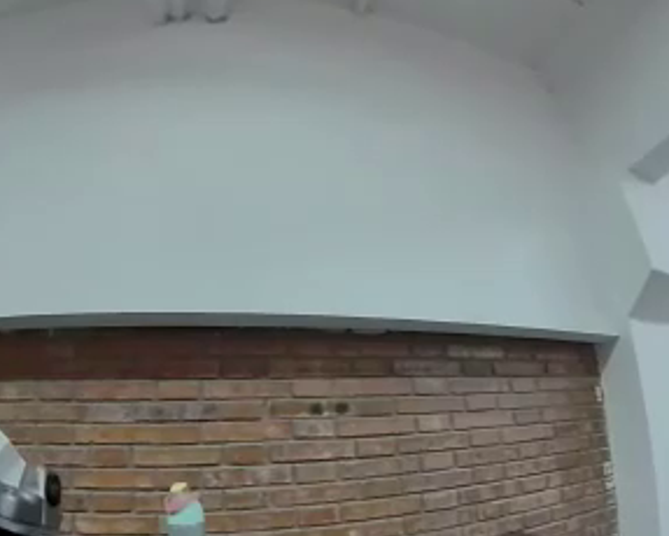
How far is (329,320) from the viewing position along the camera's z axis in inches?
37.78

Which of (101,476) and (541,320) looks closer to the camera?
(101,476)

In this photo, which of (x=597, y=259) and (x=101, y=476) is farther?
(x=597, y=259)

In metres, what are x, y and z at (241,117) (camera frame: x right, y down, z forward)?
(-0.314, -0.505, 1.226)

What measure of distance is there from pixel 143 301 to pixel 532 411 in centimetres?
122.6

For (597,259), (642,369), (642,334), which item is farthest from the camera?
(597,259)

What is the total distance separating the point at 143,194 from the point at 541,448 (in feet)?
4.877

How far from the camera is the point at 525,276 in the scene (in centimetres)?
110.2

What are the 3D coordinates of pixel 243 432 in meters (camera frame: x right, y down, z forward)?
(-0.258, 0.420, 0.878)

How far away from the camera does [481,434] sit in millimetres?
942

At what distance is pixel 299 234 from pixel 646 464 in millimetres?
1415

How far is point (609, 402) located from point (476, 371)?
0.620 m

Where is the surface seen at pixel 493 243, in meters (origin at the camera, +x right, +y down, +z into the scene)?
(0.525, -0.103, 1.141)

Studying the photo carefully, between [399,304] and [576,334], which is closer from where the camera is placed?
[399,304]

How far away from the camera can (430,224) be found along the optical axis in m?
1.128

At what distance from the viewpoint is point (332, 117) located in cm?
129.1

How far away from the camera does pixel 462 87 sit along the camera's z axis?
1.566 meters

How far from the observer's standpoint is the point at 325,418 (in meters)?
0.920

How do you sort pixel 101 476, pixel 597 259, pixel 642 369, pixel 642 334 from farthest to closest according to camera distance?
1. pixel 597 259
2. pixel 642 334
3. pixel 642 369
4. pixel 101 476

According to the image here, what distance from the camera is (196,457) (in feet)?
2.725

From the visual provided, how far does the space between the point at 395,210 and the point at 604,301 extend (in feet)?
2.898

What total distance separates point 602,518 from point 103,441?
1.678 m

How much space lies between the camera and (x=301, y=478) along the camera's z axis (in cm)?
83.1
